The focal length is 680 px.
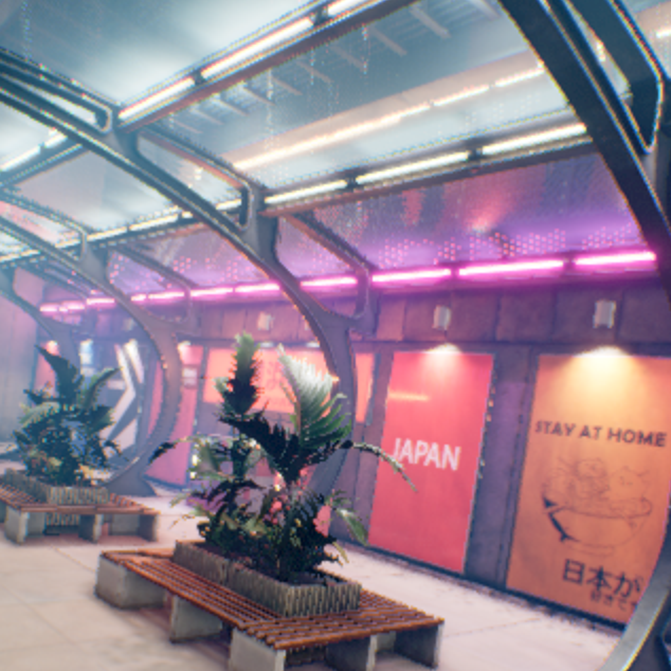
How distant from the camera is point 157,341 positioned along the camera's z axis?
755 inches

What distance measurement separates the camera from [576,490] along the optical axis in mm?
11417

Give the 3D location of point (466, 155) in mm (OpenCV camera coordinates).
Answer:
(1760, -2307, 9569)

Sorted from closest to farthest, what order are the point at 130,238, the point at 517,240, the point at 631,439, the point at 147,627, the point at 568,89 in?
the point at 568,89
the point at 147,627
the point at 631,439
the point at 517,240
the point at 130,238

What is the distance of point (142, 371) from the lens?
23.3 m

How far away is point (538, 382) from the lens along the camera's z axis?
12.4 m

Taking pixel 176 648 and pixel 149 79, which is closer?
pixel 176 648

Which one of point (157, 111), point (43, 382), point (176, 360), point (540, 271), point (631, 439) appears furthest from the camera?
point (43, 382)

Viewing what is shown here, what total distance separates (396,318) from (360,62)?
13.1 meters

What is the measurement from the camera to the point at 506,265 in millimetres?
12474

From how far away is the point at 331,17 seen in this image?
7575mm

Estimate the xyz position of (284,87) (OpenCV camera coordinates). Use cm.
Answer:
(-190, -901, 2735)

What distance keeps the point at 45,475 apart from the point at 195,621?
8.04m

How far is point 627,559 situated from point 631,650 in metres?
2.90

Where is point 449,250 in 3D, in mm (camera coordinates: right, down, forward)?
(2425, -1661, 14808)

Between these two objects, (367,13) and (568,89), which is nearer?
(568,89)

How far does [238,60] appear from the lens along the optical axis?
8.70m

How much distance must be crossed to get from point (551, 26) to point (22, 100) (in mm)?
7408

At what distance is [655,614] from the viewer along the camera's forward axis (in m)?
8.18

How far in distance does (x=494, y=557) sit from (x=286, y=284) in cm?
654

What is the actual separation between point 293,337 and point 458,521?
707 cm

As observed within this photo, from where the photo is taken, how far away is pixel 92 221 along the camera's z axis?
33296mm

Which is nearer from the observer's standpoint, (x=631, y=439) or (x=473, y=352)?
(x=631, y=439)
